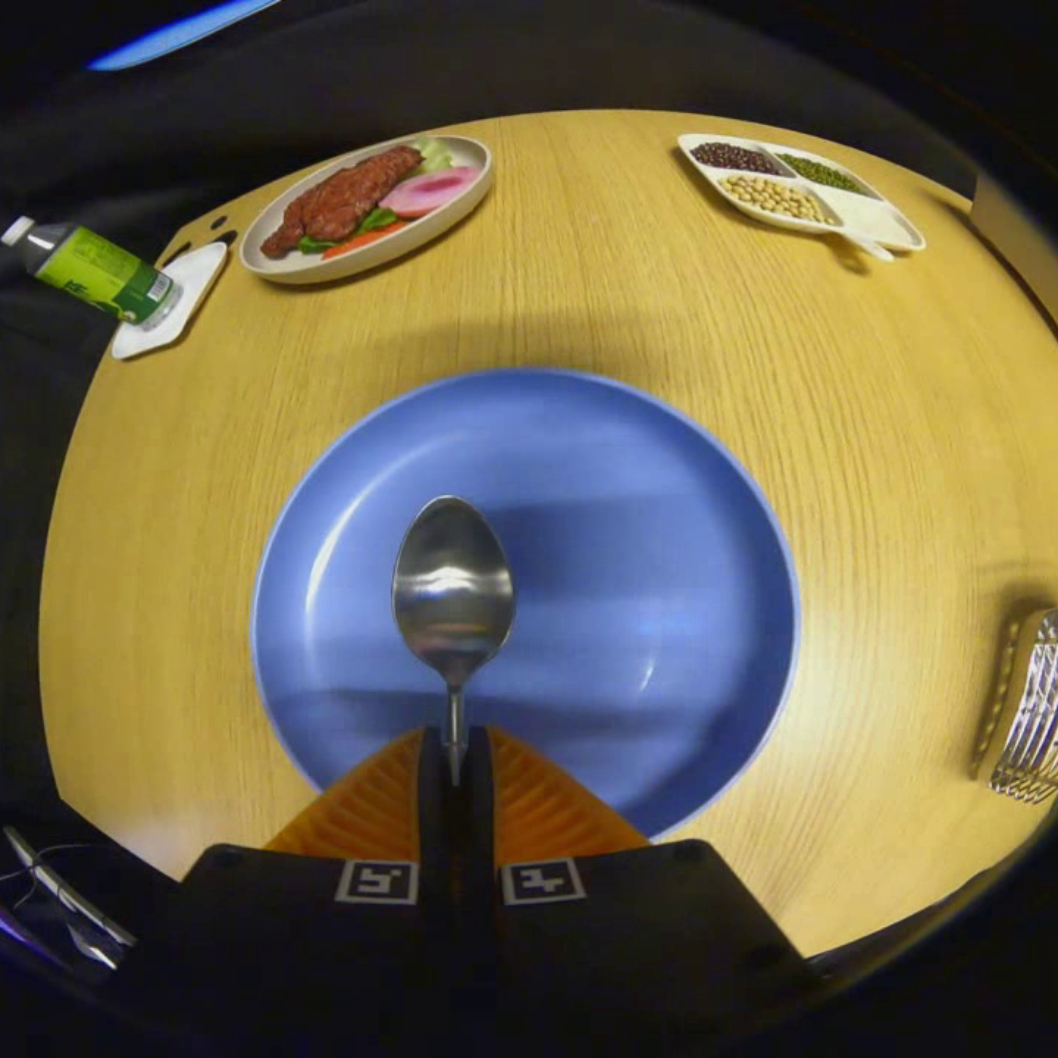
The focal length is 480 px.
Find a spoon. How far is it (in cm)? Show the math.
Pixel: (453, 585)
Edge pixels: (413, 653), (514, 617)
Apparent span = √((514 − 413)² + (653 − 617)²) = 107 px
Actual span ≈ 3.2 cm
Distance = focal length × actual span ÷ apparent span = 480 × 3.2 ÷ 107 = 14.4 cm
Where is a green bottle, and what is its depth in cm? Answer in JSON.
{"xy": [132, 284], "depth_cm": 28.1}
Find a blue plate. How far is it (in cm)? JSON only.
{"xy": [635, 678], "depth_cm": 15.5}
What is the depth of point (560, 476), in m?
0.18
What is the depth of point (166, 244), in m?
0.47
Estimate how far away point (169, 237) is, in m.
0.46
